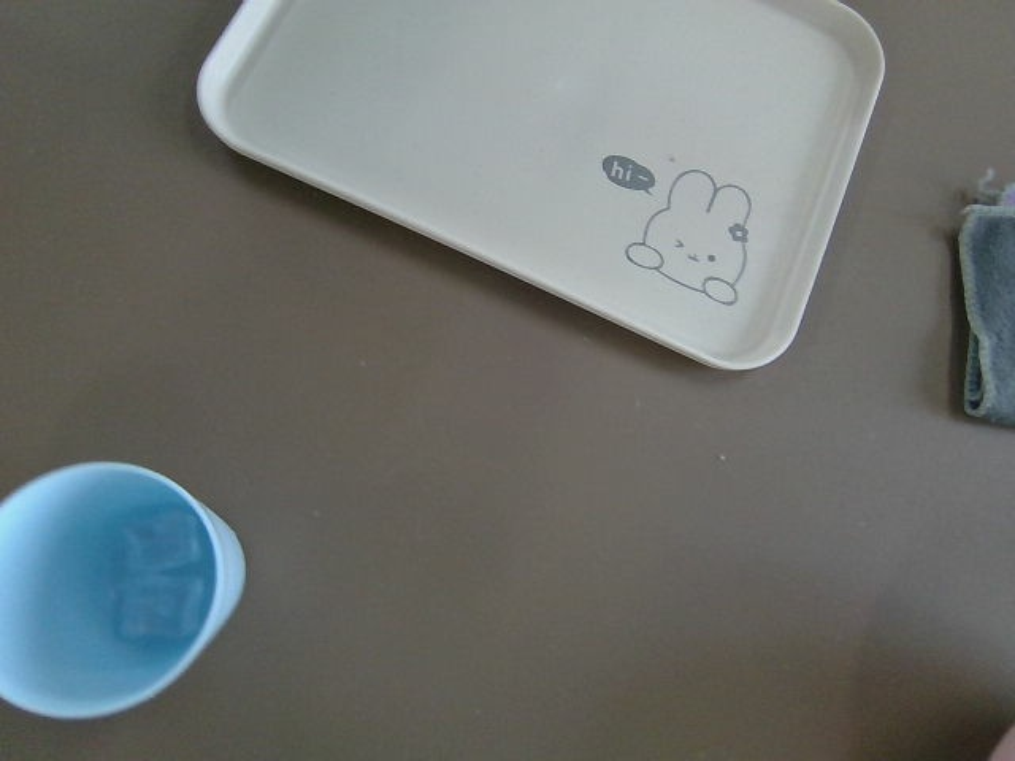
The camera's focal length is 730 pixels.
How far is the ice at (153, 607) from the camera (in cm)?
27.3
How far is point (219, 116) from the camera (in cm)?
34.4
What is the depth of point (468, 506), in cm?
32.4
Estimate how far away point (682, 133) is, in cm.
38.0
